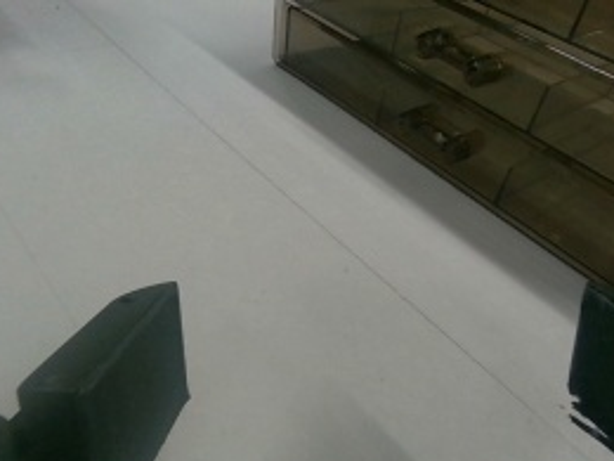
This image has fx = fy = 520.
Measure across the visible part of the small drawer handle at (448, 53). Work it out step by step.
Actual size ~ 3.5 cm
Endpoints: (416, 37), (496, 77)
Size in the image = sqrt((496 - 416)**2 + (77 - 37)**2) = 89 px
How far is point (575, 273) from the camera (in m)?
0.196
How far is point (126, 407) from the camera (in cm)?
7.3
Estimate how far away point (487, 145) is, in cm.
20.3
